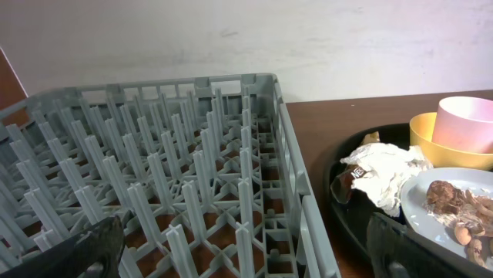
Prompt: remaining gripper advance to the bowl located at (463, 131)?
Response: 0.224 meters

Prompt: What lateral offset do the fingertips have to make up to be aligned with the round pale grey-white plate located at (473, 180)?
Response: right by 0.295 meters

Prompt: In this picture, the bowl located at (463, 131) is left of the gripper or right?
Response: right

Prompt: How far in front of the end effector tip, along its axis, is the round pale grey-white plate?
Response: 0.195 meters

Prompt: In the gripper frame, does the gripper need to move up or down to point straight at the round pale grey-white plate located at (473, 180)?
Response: down

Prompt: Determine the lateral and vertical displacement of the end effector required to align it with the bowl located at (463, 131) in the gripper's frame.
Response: right by 0.282 meters; down by 0.059 meters

